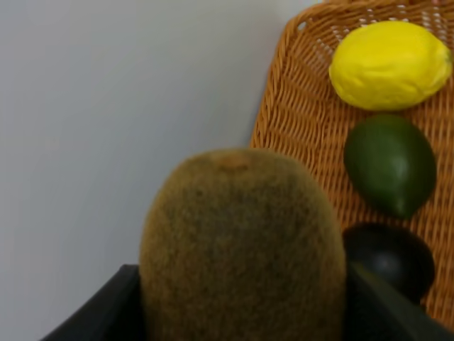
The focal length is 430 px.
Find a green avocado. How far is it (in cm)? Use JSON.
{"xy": [390, 163], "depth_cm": 26.5}
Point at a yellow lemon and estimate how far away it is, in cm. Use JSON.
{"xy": [388, 65], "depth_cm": 29.1}
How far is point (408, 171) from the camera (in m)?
0.261
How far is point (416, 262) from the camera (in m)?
0.244
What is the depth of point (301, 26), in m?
0.363
